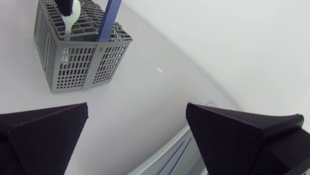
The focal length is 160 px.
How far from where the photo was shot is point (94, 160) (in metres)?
0.216

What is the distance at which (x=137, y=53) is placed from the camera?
1.702ft

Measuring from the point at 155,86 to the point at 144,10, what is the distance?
0.580 m

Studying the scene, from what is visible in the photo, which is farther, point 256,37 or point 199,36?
point 199,36

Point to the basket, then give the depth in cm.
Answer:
(72, 61), 22.5 cm

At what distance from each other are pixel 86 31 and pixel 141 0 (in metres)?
0.715

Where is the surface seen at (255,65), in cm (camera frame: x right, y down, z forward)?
(41.6, -7.5, 55.8)

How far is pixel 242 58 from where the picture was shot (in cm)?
58.4

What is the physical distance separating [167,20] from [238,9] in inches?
14.34

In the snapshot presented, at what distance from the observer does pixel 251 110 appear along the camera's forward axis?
0.602 meters

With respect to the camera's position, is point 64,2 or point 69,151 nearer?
point 69,151

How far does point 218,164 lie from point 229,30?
0.648 meters

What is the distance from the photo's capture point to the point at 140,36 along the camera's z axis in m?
0.638

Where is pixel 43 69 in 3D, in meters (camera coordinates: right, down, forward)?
(-0.226, -0.030, 0.266)

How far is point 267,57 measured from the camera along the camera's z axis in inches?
20.39

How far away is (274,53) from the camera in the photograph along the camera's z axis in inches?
19.41

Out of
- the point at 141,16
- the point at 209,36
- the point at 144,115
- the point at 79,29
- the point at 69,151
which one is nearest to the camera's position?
the point at 69,151

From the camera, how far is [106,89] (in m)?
0.337
